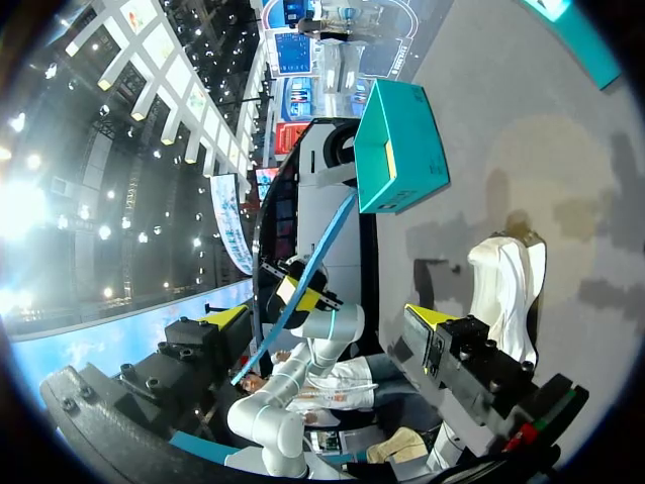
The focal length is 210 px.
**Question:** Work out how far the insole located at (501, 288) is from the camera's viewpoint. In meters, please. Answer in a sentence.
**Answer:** The insole located at (501, 288) lies at roughly 0.19 m from the camera.

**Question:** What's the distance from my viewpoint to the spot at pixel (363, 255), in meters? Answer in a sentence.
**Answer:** The spot at pixel (363, 255) sits 2.76 m from the camera.

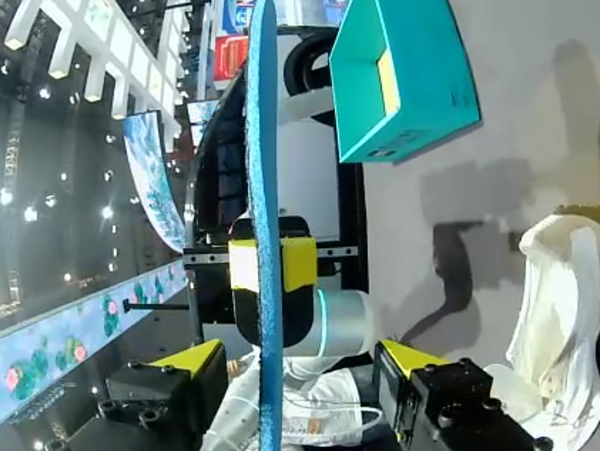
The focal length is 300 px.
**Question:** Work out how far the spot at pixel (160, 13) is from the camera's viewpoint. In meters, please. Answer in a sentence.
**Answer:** The spot at pixel (160, 13) lies at roughly 6.33 m from the camera.

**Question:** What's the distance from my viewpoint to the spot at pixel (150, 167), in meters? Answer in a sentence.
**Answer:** The spot at pixel (150, 167) sits 6.53 m from the camera.

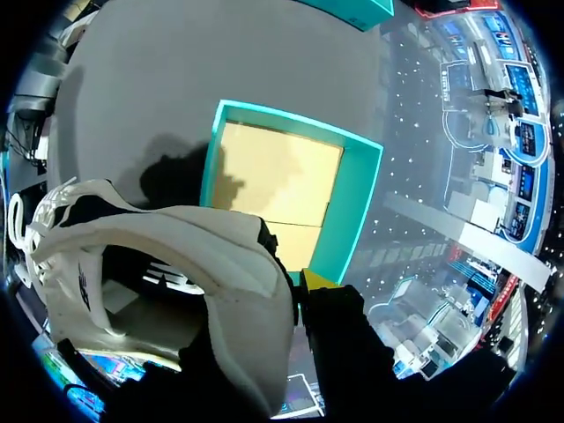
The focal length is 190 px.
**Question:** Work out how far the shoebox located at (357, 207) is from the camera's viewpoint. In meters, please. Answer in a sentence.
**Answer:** The shoebox located at (357, 207) lies at roughly 0.37 m from the camera.

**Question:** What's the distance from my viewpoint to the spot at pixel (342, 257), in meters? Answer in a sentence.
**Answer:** The spot at pixel (342, 257) sits 0.38 m from the camera.

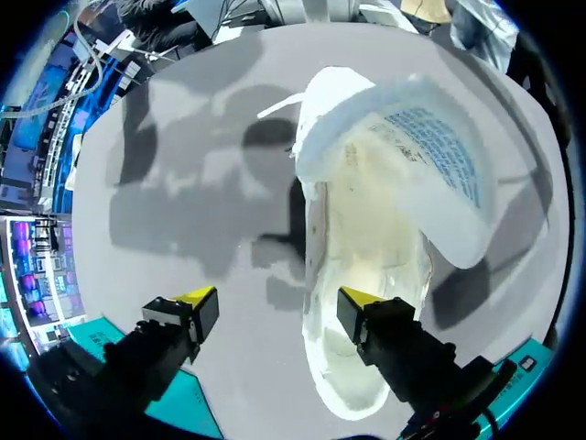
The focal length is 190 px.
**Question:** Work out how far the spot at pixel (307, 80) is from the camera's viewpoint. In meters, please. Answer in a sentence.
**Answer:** The spot at pixel (307, 80) lies at roughly 0.19 m from the camera.

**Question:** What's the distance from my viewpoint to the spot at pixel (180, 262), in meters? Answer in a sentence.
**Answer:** The spot at pixel (180, 262) sits 0.23 m from the camera.

